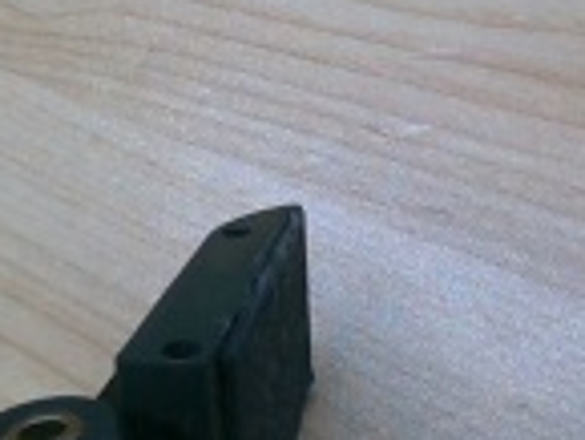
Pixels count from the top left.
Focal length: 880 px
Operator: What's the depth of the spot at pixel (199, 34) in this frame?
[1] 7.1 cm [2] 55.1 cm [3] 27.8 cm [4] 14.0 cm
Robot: [4] 14.0 cm
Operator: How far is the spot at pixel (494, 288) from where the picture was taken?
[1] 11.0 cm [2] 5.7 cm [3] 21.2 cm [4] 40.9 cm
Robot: [1] 11.0 cm
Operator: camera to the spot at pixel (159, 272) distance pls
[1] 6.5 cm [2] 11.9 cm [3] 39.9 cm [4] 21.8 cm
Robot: [2] 11.9 cm
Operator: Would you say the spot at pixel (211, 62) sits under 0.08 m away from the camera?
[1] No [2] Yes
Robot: [1] No
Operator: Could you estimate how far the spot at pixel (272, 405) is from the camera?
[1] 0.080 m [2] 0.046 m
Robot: [1] 0.080 m
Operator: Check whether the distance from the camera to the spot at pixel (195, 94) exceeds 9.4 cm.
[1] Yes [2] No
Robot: [1] Yes
